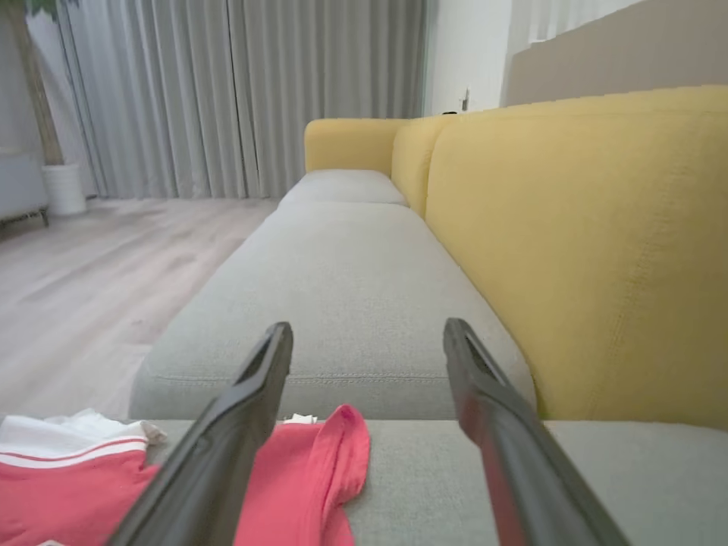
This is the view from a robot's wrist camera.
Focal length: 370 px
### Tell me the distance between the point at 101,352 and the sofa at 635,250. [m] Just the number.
1.30

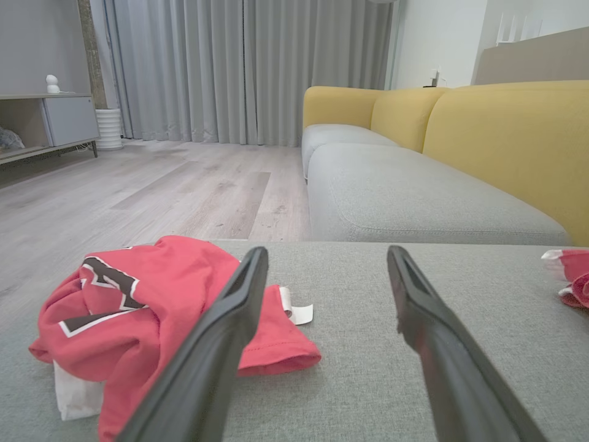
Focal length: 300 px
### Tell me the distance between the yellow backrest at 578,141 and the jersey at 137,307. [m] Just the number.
0.94

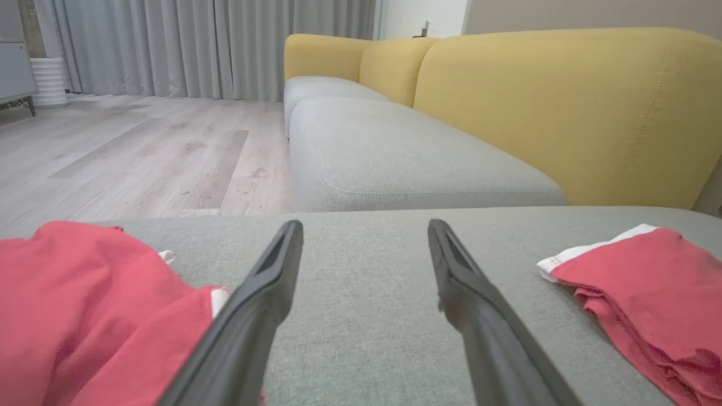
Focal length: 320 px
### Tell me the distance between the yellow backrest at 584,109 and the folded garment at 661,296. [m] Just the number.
0.61

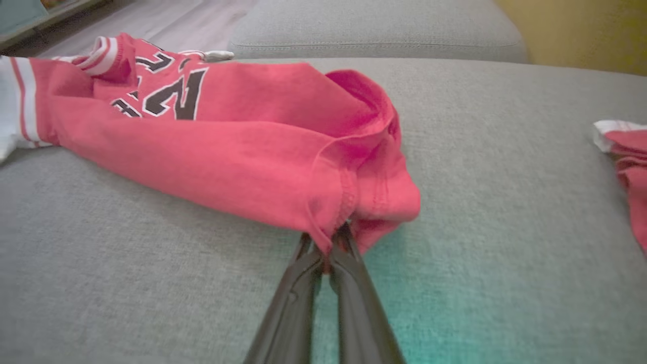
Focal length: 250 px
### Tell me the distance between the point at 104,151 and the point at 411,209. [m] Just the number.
0.18

